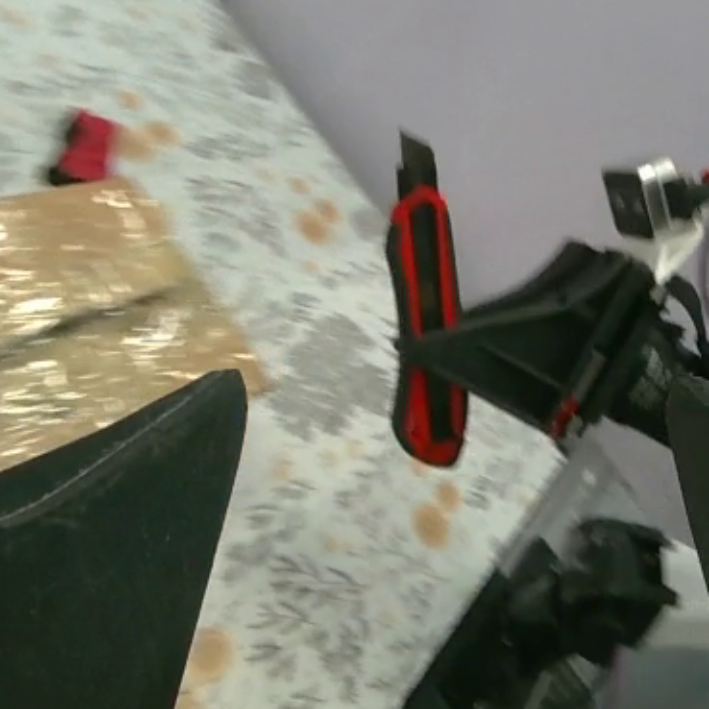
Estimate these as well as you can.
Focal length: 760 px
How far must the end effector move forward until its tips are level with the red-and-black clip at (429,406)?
About 119 millimeters along the axis.
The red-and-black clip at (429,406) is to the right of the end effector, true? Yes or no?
no
